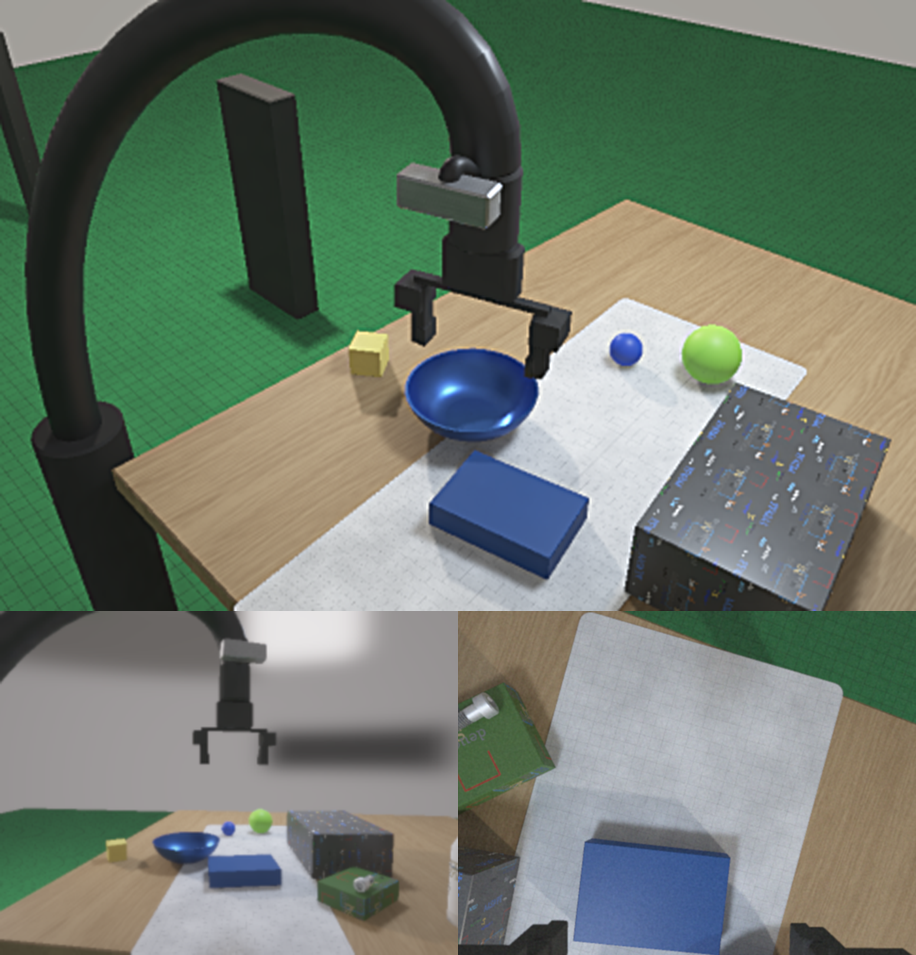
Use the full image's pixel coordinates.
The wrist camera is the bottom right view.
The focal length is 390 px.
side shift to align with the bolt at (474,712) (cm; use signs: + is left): +16.0
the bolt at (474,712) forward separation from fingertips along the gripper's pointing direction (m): 0.159
